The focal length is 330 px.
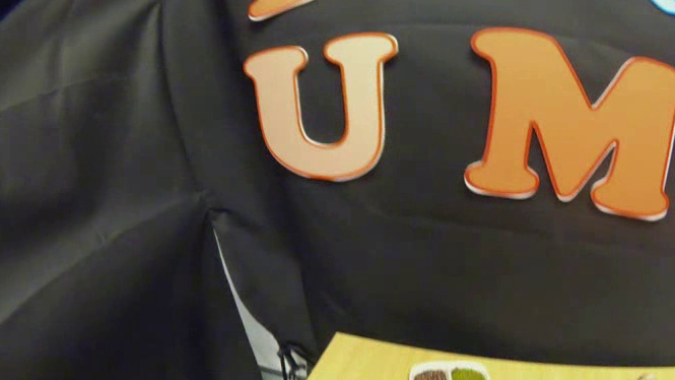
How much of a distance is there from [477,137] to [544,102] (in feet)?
0.432

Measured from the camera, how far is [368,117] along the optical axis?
1.891 ft

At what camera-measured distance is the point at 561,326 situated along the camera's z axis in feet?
1.607

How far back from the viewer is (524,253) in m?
0.498

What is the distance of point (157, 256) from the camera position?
70.6 cm

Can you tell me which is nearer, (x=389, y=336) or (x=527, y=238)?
(x=527, y=238)

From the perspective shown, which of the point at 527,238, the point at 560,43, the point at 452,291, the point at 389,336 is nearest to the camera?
the point at 560,43

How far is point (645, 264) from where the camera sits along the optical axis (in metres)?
0.375

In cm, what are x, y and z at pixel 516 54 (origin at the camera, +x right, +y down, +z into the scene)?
(25.9, -25.8, 41.4)

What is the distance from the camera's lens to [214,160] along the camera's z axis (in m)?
0.823

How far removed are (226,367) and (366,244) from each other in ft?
2.464

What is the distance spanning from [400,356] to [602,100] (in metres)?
0.695

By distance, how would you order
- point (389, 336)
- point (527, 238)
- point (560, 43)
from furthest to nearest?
point (389, 336)
point (527, 238)
point (560, 43)

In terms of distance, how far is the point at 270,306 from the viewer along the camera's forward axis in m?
0.997

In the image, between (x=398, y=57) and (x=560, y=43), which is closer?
(x=560, y=43)

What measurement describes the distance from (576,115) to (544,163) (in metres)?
0.106

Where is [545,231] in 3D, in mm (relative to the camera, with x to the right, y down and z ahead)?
(351, 65, 467)

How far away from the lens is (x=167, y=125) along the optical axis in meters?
0.767

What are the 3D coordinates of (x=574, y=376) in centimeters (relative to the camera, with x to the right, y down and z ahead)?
(49.0, 41.9, 43.5)

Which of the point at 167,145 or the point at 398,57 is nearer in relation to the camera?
the point at 398,57

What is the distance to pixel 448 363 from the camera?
549 millimetres

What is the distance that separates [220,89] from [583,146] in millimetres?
775

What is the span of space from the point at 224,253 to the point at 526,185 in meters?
0.829
